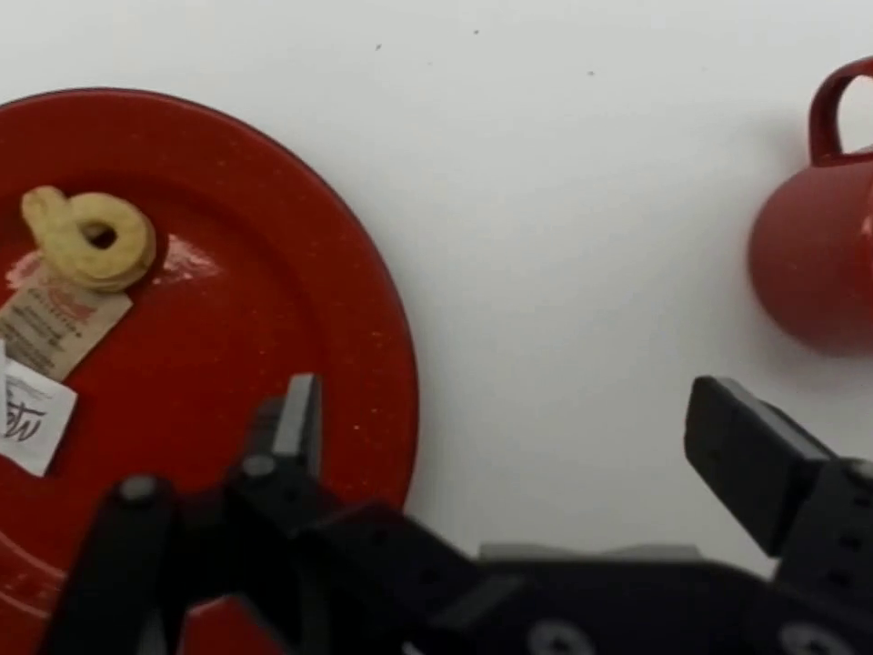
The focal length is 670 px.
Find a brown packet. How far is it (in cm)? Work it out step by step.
Position in the image: (56, 328)
Endpoints: (20, 286), (89, 351)
Apparent size = sqrt((89 - 20)**2 + (351 - 286)**2) = 95 px
Real size ~ 4.2 cm
Distance = focal length * real size / apparent size = 670 * 4.2 / 95 = 29.6 cm
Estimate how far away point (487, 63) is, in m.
0.288
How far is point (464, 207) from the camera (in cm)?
29.0
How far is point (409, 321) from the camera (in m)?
0.293
